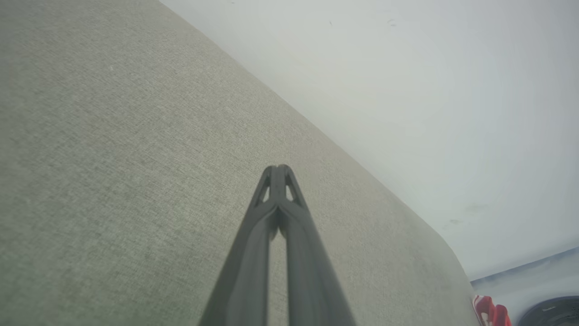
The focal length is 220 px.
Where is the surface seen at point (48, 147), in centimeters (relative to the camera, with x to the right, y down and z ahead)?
(-16.2, -0.5, 14.1)

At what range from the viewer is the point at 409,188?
2.565ft

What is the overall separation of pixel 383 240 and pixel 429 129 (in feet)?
1.519

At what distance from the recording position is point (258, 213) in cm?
7.7

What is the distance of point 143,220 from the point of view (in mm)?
155

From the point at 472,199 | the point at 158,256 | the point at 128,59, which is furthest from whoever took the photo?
the point at 472,199

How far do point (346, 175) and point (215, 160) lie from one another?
0.771 feet

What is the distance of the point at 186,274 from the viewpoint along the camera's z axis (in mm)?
154

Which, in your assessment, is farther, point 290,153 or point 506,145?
point 506,145

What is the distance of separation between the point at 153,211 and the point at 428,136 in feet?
2.380

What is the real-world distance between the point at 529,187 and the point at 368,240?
2.684 ft

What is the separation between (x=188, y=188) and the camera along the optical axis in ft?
0.615

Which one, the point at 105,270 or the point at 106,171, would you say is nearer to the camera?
the point at 105,270

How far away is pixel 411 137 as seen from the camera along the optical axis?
669mm

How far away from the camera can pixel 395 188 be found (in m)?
0.788

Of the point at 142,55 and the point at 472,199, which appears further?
the point at 472,199

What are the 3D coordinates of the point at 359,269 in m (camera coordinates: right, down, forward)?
(0.084, 0.135, 0.262)

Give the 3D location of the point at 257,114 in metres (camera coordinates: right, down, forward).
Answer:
(-0.045, -0.059, 0.318)

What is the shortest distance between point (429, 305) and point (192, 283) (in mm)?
343

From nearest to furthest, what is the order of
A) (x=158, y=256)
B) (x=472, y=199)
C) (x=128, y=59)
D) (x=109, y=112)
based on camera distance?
1. (x=158, y=256)
2. (x=109, y=112)
3. (x=128, y=59)
4. (x=472, y=199)

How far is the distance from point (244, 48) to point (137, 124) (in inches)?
18.61

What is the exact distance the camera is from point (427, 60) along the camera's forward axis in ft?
1.780

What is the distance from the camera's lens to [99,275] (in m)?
0.126
